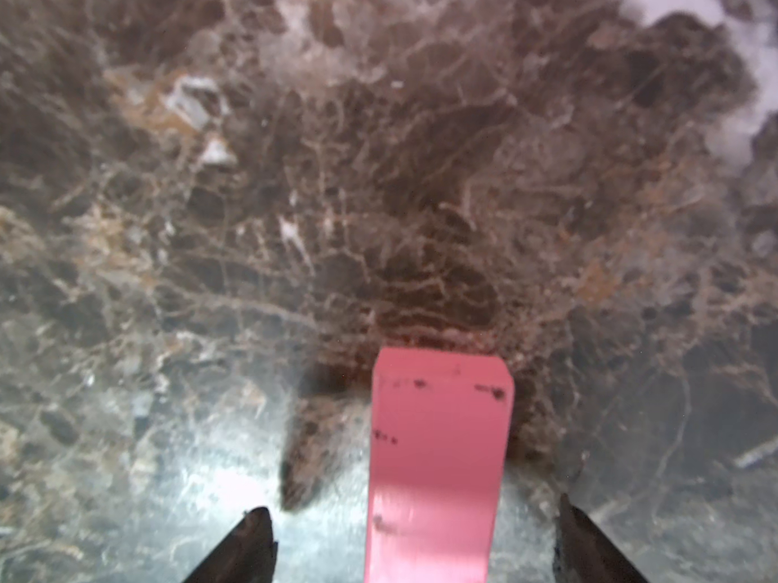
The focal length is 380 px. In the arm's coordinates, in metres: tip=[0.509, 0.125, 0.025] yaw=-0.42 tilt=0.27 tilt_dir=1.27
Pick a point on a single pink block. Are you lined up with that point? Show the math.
Single pink block: at (437, 475)
Spot straight below the gripper: (413, 525)
Error right in the image: about 0.005 m
Error up in the image: about 0.020 m
Image right, in the arm's axes = (cos(yaw), sin(yaw)) = (cos(-0.42), sin(-0.42)) = (0.913, -0.408)
Image up, in the arm's axes = (-sin(yaw), cos(yaw)) = (0.408, 0.913)
Move = error right * image right + error up * image up = 0.005 * (0.913, -0.408) + 0.020 * (0.408, 0.913) = (0.013, 0.016) m
Goal = tip + move = (0.509, 0.125) + (0.013, 0.016) = (0.522, 0.141) m
Distance to move = sqrt(0.013^2 + 0.016^2) = 0.021 m
Lined up (within 0.02 m)? 0.021 >= 0.02, so no
